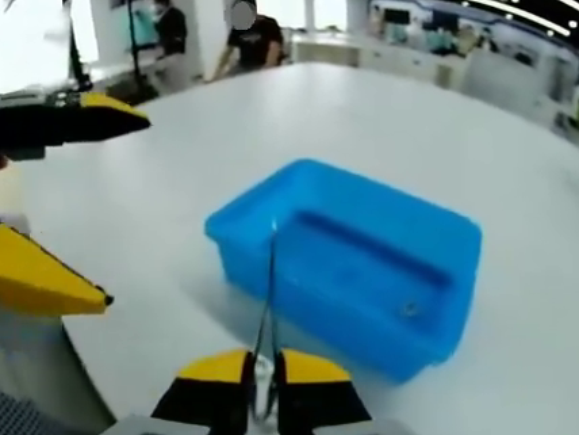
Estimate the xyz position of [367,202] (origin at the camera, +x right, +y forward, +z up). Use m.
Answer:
(0.065, 0.234, 0.012)

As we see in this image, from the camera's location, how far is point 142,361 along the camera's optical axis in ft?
0.505

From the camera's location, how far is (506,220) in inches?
10.79

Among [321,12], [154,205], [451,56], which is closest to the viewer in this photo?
[154,205]

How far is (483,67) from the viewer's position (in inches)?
44.04

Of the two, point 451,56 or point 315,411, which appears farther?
point 451,56

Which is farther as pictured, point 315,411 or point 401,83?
point 401,83

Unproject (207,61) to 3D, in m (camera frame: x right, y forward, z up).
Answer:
(-1.104, 3.482, 2.187)

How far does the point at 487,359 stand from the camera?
150 mm

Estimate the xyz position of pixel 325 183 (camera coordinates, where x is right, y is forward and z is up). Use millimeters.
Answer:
(32, 252, 30)

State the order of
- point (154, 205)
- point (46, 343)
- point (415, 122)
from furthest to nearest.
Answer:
point (415, 122) → point (154, 205) → point (46, 343)

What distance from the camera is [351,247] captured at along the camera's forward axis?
9.45 inches

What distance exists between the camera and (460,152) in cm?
41.6

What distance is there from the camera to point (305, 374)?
8.2 centimetres

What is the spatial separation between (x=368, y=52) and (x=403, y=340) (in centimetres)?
277.5

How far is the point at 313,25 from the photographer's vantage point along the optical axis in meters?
4.706

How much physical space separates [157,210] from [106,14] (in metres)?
4.185

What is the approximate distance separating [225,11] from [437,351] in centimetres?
391.9

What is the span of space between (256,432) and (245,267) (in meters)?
0.104

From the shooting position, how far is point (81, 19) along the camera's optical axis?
2.316 m

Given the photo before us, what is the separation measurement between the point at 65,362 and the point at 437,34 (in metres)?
5.457

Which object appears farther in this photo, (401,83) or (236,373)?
(401,83)

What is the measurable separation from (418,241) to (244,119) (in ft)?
1.304
